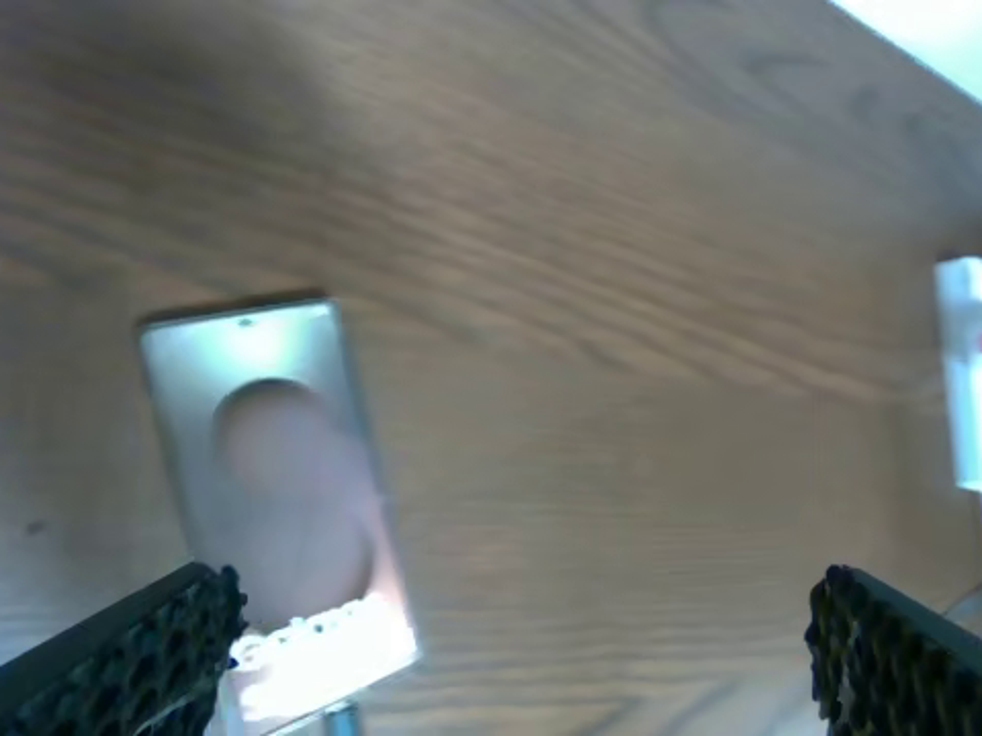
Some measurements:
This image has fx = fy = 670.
Question: How far to go forward till I'm level with the phone located at (277, 471)?
Answer: 148 millimeters

Question: How far should you strafe to line up with the phone located at (277, 471)?
Answer: 99 millimeters left

